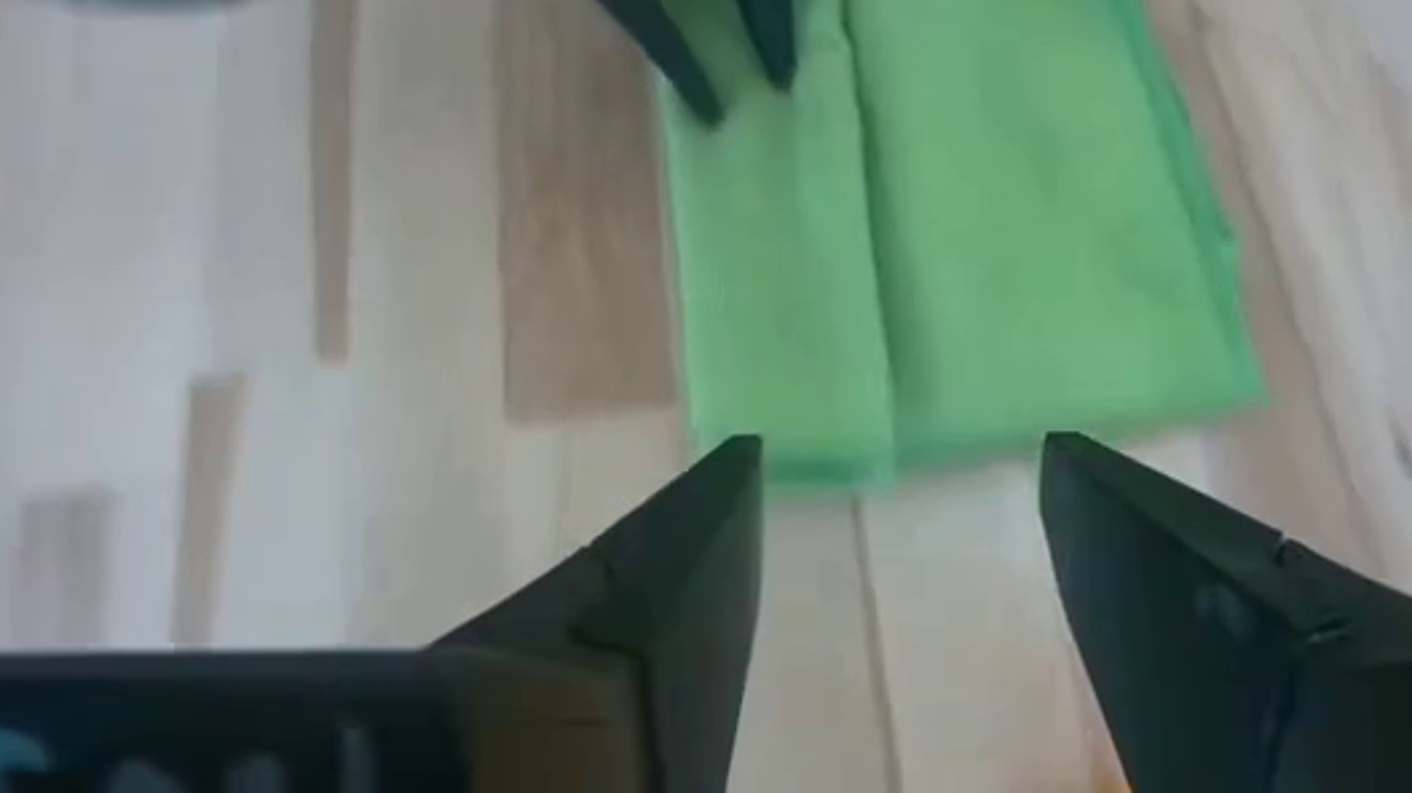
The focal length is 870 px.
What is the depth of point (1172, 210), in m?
0.239
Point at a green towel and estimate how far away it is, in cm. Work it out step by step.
Location: (957, 245)
Opposite edges: (673, 229), (1189, 132)
Size in the image = sqrt((1189 - 673)^2 + (229 - 132)^2) = 525 px
Actual size ≈ 14.8 cm
Depth = focal length * actual size / size in the image = 870 * 14.8 / 525 = 24.5 cm
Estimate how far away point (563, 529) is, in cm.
22.2
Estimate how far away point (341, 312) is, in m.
0.243
